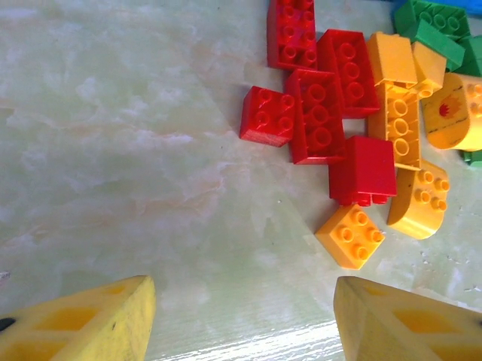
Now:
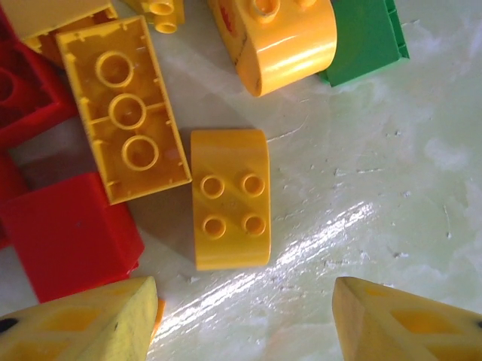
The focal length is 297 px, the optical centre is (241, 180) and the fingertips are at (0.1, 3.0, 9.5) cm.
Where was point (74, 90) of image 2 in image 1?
[388, 106]
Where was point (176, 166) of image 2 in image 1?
[415, 160]
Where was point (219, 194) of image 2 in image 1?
[430, 182]
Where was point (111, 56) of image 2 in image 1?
[400, 101]
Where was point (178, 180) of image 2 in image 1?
[415, 167]
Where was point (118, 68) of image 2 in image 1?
[400, 107]
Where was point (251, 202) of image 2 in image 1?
[438, 194]
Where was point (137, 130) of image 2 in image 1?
[401, 136]
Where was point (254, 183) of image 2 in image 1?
[445, 184]
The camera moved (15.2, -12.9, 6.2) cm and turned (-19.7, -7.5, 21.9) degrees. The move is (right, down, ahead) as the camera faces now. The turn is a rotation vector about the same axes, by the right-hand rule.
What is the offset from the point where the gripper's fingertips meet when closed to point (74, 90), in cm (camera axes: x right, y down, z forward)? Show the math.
Same point in image 1: (388, 106)
Lens distortion: small
With the camera's turn undone = (388, 106) rotated by (19.7, 7.5, -21.9) degrees = (404, -107)
Parallax in x = 404 - 74 = 330 px
Pixels from centre = 404 - 241 = 163 px
Depth = (focal length × move right - pixels from centre × move ahead) / parallax = (297 × 15.2 - 163 × 6.2) / 330 = (4514.4 - 1010.6) / 330 = 3503.8 / 330 = 10.6 cm
Right of the camera = (x - centre x) × depth / focal length = (74 - 241) × 10.6 / 297 = -6.0 cm
Down from the camera = (y - centre y) × depth / focal length = (90 - 180) × 10.6 / 297 = -3.2 cm
Offset = (right, down, depth) - fingertips = (-6.0, -3.2, 10.6) - (0.1, 3.0, 9.5) = (-6.1, -6.2, 1.1) cm
Between the fingers? no
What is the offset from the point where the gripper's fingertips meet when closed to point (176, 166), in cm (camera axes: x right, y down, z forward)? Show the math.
Same point in image 1: (415, 160)
Lens distortion: small
With the camera's turn undone = (415, 160) rotated by (19.7, 7.5, -21.9) degrees = (453, -46)
Parallax in x = 453 - 176 = 277 px
Pixels from centre = 453 - 241 = 212 px
Depth = (focal length × move right - pixels from centre × move ahead) / parallax = (297 × 15.2 - 212 × 6.2) / 277 = (4514.4 - 1314.4) / 277 = 3200 / 277 = 11.6 cm
Right of the camera = (x - centre x) × depth / focal length = (176 - 241) × 11.6 / 297 = -2.5 cm
Down from the camera = (y - centre y) × depth / focal length = (166 - 180) × 11.6 / 297 = -0.5 cm
Offset = (right, down, depth) - fingertips = (-2.5, -0.5, 11.6) - (0.1, 3.0, 9.5) = (-2.6, -3.5, 2.1) cm
Between the fingers? no
